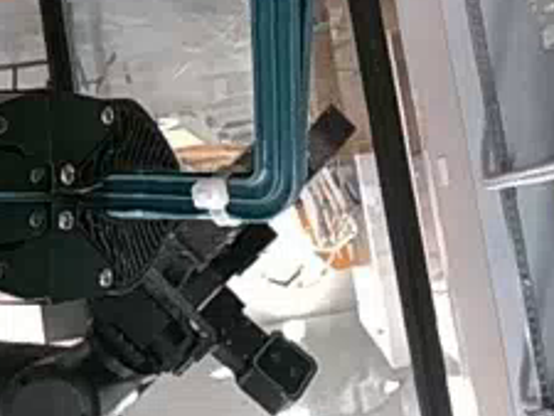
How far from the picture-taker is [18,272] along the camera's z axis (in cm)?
15.9

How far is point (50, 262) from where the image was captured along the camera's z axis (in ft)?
0.545

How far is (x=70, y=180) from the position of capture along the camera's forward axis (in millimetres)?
168

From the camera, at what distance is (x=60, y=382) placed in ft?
1.366

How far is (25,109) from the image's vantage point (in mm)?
159

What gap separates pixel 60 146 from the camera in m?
0.166

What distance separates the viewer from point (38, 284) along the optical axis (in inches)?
6.46

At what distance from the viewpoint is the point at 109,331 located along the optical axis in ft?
1.374
